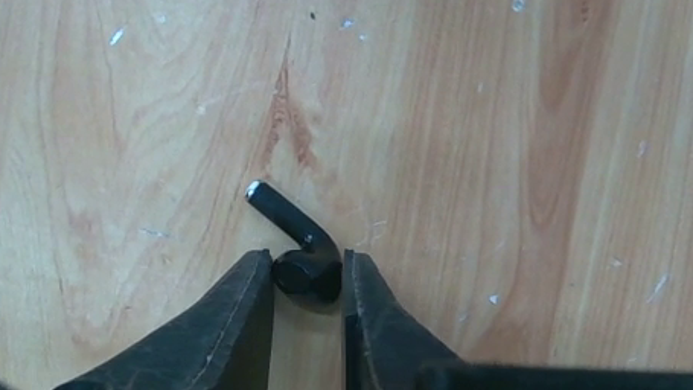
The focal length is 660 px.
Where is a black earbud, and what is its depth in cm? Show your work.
Position in the image: (309, 265)
Endpoints: (284, 196), (320, 311)
Size in pixels = √((320 - 284)² + (311 - 196)²) = 121 px
Actual size ≈ 2.8 cm
Distance = focal length × actual size / size in pixels = 660 × 2.8 / 121 = 15.3 cm
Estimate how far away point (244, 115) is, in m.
0.151
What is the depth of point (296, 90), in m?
0.151
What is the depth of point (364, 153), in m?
0.153
